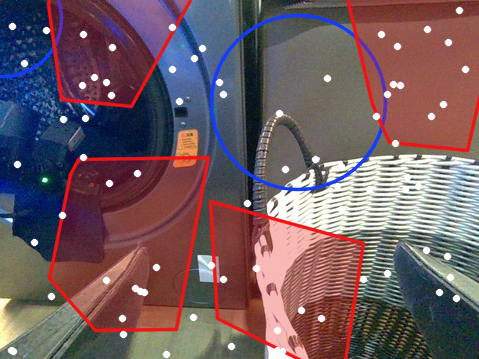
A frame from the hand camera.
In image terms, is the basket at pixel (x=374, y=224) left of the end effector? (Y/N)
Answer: N
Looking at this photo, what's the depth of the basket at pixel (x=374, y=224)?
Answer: 0.441 m
